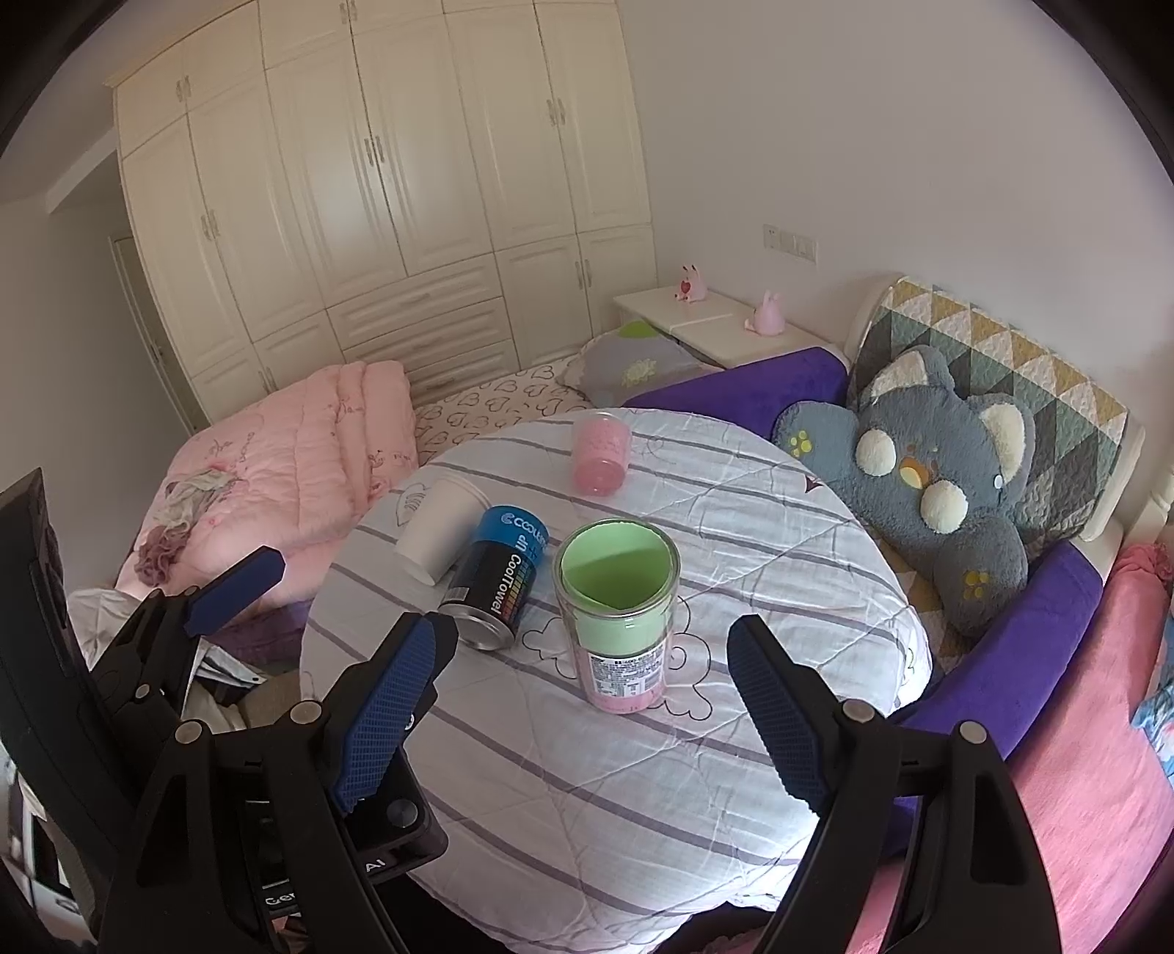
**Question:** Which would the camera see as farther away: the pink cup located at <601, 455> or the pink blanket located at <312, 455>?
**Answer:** pink blanket

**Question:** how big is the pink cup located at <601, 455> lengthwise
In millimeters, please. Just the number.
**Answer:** 88

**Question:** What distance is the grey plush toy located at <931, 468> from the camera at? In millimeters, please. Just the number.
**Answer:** 616

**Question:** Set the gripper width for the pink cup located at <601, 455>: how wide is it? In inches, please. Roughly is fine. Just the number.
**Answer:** 2

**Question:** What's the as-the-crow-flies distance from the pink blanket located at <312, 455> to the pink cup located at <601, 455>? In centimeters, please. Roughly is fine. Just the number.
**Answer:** 88

